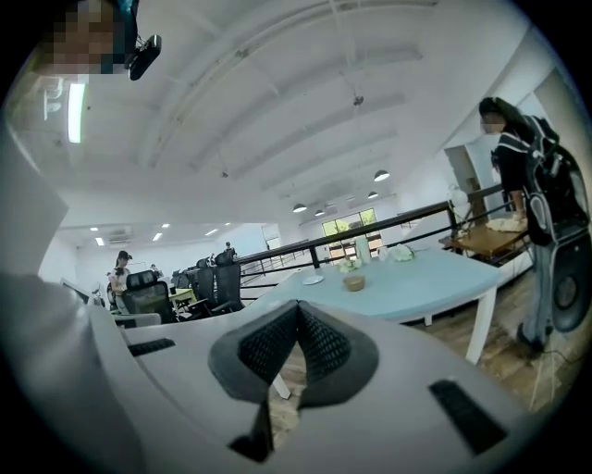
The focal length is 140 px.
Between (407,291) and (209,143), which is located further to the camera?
(209,143)

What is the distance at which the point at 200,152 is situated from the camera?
8.574ft

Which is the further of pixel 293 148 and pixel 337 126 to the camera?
pixel 293 148

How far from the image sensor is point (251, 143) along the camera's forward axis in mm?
3060

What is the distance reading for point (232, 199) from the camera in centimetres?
432.6

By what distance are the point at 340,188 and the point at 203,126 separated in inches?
216.63

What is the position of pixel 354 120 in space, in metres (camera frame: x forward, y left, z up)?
(2.877, -1.482, 2.925)

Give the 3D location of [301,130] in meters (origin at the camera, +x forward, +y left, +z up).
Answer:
(3.120, -0.102, 2.651)

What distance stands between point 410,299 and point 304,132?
157.68 inches

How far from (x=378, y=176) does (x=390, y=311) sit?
4.453 metres

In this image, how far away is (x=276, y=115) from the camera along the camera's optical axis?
95.06 inches

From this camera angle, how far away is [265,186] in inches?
205.70

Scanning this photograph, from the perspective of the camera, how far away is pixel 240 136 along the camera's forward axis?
2.690 m

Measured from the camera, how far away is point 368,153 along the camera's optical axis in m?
4.174

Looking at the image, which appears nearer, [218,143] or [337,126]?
[218,143]

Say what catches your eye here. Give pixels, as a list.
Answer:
- backpack [548, 168]

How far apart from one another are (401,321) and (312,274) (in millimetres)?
813

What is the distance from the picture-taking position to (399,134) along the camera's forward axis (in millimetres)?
3225
